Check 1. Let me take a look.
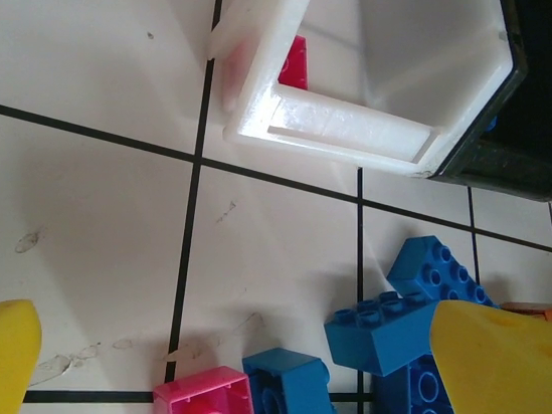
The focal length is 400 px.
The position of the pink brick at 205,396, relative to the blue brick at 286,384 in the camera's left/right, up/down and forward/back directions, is 3.0 cm left, 0.5 cm down and 0.1 cm forward.
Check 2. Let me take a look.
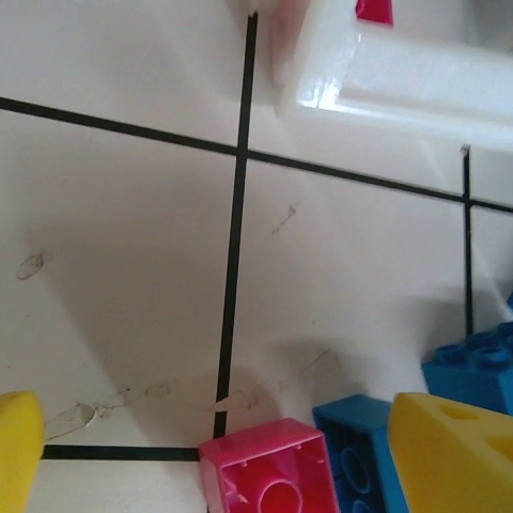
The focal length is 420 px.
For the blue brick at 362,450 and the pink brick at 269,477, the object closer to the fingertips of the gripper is the pink brick.
